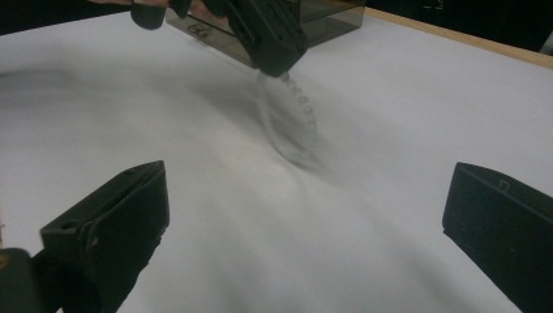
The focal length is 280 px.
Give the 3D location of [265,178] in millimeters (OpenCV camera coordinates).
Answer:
(-8, 16, 203)

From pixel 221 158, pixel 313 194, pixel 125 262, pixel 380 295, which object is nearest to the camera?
pixel 125 262

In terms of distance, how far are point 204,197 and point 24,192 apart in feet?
0.42

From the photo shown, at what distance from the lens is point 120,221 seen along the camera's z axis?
68 millimetres

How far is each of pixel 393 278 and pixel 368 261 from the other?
0.048 feet

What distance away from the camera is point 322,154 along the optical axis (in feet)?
0.72

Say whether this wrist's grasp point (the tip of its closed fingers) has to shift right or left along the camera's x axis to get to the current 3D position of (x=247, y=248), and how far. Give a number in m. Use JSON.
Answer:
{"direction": "left", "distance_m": 0.025}

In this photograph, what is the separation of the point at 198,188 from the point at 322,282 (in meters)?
0.10

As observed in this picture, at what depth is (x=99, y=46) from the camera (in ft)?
1.26

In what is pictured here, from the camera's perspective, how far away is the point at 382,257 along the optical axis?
0.16 meters

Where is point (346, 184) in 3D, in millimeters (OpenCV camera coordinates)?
(49, 20, 197)

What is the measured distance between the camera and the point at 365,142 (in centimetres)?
22.9

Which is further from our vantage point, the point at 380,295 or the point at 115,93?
the point at 115,93

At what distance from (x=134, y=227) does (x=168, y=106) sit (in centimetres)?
22.1

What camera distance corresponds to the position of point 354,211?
0.18m

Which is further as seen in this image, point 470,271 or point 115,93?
point 115,93

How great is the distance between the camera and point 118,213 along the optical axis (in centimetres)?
6.7

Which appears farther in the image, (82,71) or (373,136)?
(82,71)

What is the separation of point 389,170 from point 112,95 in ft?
0.90

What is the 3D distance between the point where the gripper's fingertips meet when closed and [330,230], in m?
0.07

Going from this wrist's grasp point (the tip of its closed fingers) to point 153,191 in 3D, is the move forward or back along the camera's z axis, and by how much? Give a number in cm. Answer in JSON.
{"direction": "back", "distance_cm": 3.3}

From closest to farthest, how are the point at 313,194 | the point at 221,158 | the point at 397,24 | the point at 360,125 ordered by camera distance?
the point at 313,194
the point at 221,158
the point at 360,125
the point at 397,24

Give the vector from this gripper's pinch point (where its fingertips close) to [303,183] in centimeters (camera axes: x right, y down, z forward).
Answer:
(1.0, 1.2, 8.6)

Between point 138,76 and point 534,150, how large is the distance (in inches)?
14.93

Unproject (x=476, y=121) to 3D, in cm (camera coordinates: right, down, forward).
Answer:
(17.6, -3.0, 24.7)

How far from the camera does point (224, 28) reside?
34.9 cm

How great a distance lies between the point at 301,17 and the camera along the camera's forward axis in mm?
335
